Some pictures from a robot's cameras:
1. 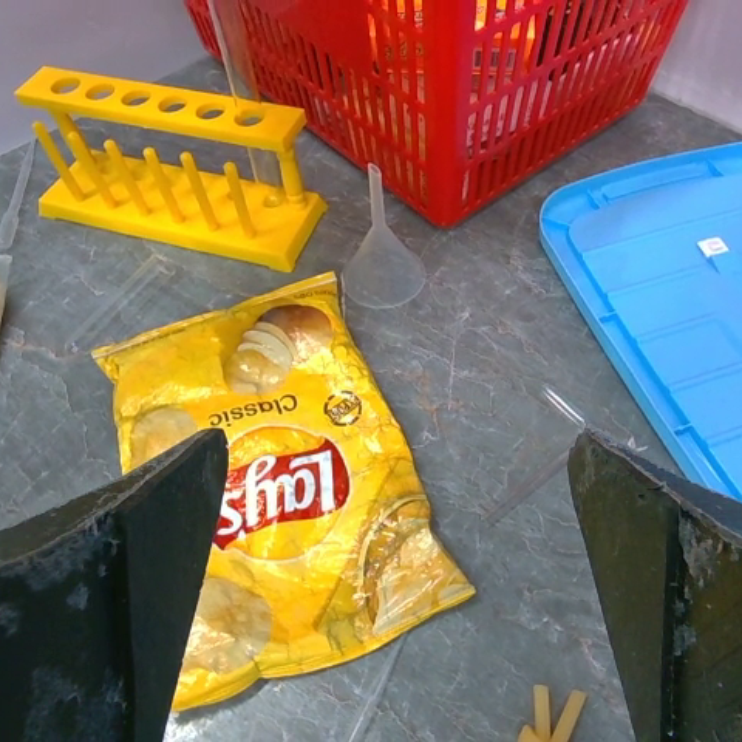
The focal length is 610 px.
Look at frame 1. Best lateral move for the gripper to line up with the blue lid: right.
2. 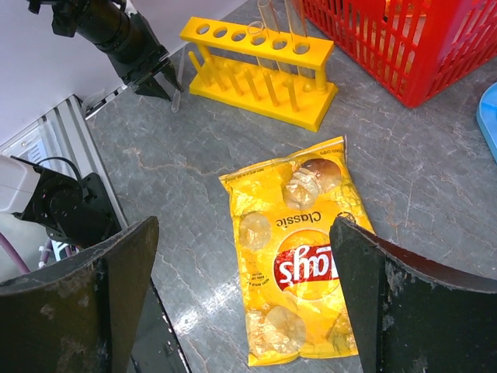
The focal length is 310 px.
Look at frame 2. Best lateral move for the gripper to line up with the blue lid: right.
